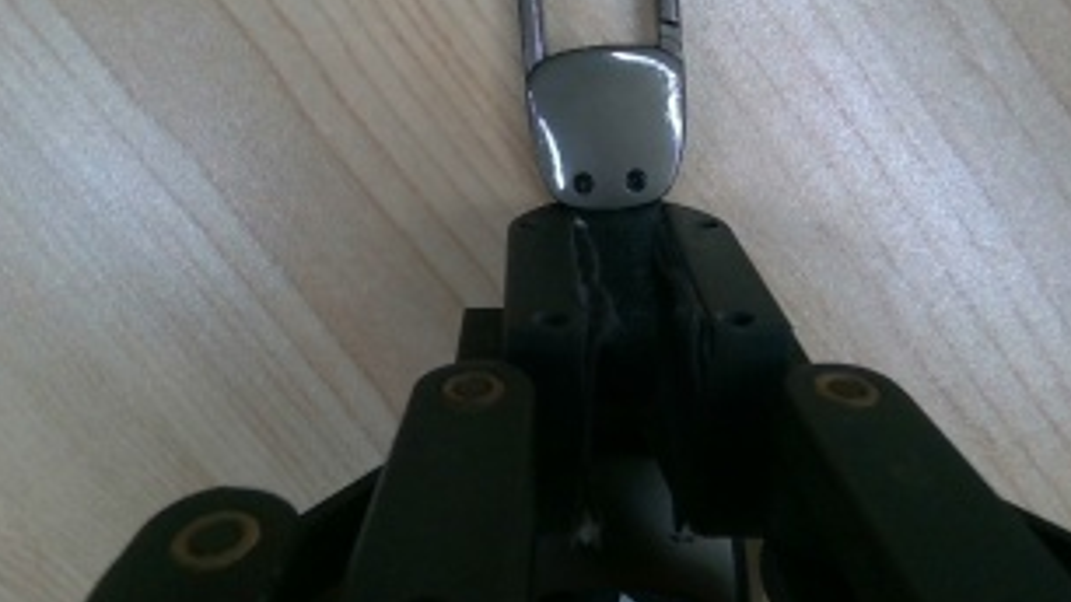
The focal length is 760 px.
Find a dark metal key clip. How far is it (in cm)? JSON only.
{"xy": [603, 29], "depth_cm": 10.6}
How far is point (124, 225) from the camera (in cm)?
11.1
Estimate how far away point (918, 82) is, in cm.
10.7
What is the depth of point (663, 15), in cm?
10.3
